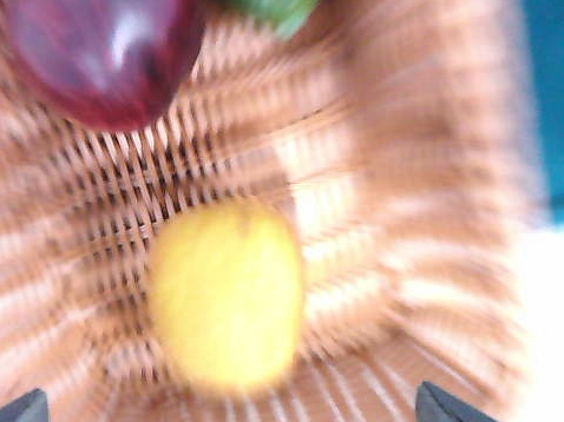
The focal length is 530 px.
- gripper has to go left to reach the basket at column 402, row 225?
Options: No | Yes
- No
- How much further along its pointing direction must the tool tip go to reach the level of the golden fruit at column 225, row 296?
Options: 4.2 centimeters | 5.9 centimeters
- 5.9 centimeters
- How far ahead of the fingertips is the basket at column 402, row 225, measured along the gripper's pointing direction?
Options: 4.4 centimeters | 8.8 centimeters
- 8.8 centimeters
